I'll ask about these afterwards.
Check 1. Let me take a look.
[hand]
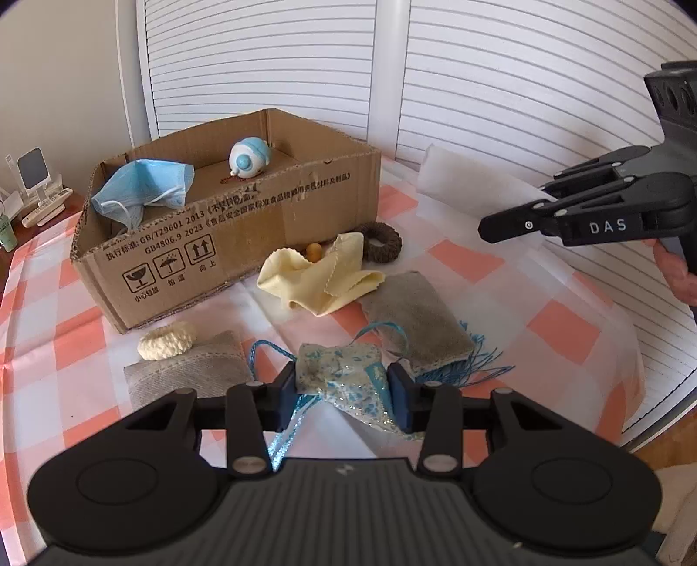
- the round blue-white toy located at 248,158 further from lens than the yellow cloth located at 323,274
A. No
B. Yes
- B
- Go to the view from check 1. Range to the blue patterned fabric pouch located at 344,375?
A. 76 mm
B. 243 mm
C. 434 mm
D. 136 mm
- D
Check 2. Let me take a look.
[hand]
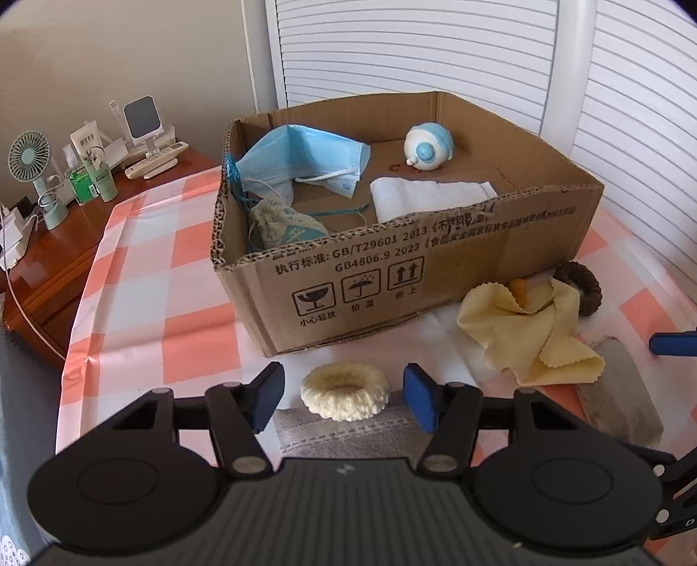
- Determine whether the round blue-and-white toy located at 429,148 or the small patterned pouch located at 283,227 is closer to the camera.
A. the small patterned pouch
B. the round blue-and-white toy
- A
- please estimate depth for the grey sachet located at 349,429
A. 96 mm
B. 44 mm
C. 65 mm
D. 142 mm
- D
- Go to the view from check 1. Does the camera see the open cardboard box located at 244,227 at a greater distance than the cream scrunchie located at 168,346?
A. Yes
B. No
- A
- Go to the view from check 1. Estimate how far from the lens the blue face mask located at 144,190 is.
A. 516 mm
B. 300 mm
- B
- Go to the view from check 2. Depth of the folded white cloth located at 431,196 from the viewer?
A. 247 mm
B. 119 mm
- A
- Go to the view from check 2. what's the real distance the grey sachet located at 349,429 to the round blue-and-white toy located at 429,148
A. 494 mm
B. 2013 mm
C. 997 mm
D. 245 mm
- D
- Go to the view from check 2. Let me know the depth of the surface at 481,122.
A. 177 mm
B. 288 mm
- B
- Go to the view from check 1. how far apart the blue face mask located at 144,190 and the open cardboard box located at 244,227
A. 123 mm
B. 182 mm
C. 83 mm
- B
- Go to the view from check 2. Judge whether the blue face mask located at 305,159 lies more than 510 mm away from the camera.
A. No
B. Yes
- A
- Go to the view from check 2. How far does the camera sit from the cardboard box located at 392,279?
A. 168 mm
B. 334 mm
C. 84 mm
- A
